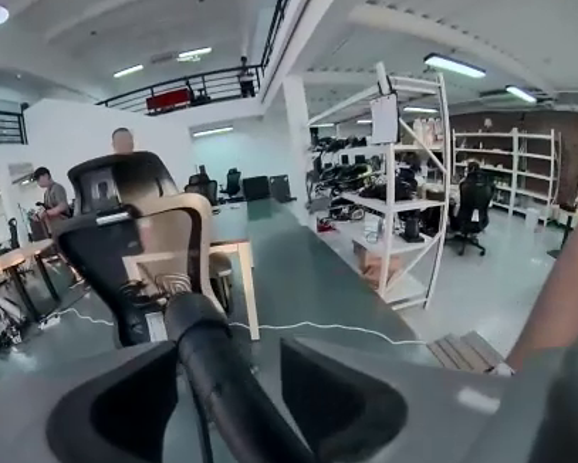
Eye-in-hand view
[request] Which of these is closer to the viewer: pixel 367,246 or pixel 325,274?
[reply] pixel 367,246
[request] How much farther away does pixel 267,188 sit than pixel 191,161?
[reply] 3.00 metres
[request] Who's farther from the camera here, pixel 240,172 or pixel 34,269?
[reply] pixel 240,172
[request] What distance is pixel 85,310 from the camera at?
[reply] 1.49 metres
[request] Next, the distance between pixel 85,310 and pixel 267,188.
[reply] 5.76 metres
